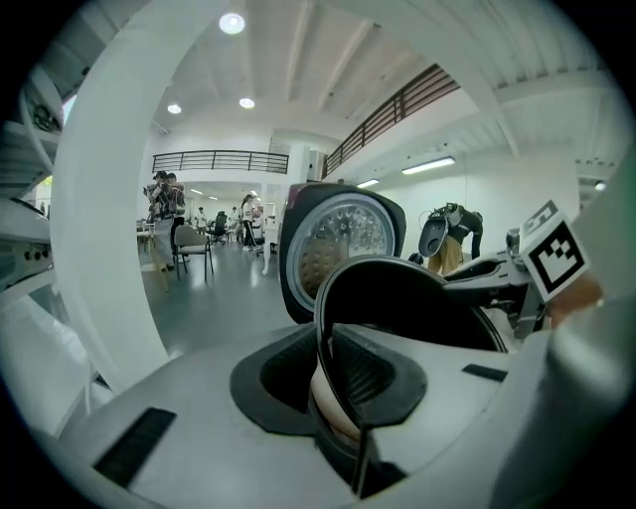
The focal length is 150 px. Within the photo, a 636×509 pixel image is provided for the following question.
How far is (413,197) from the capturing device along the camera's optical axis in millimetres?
3026

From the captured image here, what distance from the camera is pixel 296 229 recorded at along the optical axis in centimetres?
20.1

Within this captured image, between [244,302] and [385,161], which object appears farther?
[385,161]

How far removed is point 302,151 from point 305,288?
2.420 meters

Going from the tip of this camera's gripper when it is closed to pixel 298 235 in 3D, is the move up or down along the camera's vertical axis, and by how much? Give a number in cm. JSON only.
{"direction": "up", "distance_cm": 7.8}

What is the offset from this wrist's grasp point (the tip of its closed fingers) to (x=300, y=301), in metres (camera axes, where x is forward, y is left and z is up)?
(0.136, 0.043, -0.031)

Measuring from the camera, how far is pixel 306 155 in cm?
200.9

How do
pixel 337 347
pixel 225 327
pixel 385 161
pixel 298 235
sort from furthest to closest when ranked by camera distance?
pixel 385 161 → pixel 225 327 → pixel 298 235 → pixel 337 347

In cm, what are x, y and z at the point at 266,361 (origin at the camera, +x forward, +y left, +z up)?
(6.1, 2.6, -5.3)

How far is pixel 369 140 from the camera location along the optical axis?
2.890m

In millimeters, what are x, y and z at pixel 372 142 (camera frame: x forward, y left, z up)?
(2650, -1063, 2310)

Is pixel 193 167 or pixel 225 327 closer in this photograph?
pixel 225 327

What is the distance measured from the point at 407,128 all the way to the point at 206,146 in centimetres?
605.0

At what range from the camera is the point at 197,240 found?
5.422ft

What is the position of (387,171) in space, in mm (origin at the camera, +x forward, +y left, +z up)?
(3407, -1686, 2086)

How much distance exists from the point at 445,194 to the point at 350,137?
296.8cm

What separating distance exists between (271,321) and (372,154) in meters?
3.451

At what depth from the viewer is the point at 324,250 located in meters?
0.243

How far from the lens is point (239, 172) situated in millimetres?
4580

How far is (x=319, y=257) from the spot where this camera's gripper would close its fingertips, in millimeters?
141

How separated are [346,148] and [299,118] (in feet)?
7.943

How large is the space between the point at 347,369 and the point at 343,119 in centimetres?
698.3

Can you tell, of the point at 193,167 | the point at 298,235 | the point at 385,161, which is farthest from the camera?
the point at 193,167

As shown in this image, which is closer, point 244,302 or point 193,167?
point 244,302

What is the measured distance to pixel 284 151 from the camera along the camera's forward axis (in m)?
4.938

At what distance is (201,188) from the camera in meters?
4.208

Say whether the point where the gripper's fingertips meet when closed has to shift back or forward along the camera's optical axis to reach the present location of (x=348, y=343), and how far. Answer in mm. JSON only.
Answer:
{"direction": "back", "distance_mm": 22}
